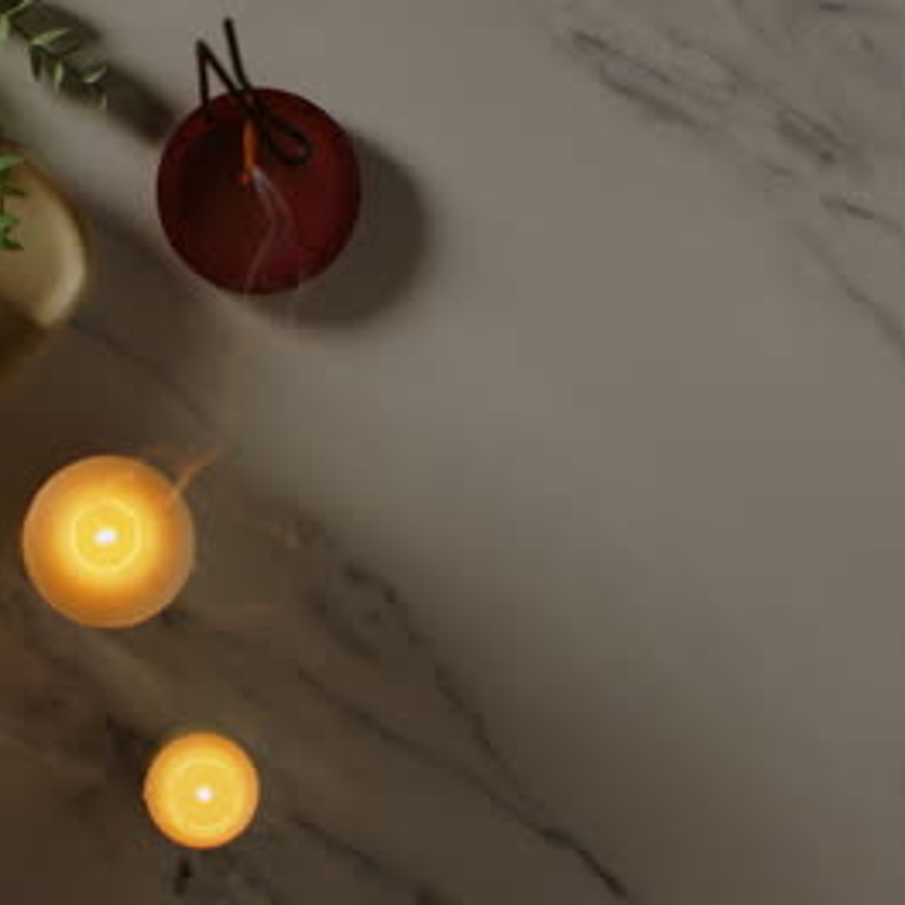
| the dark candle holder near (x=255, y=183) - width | 8.5 cm |
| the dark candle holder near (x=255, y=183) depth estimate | 99.4 cm |
